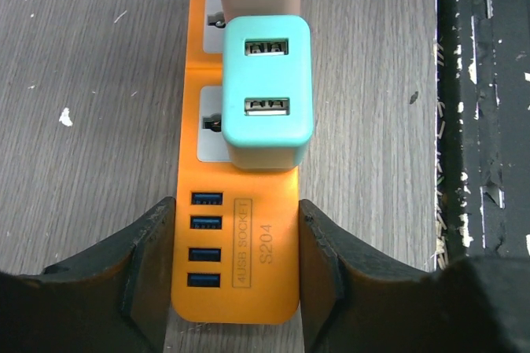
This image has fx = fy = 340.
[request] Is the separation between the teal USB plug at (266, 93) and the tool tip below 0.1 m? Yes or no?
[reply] Yes
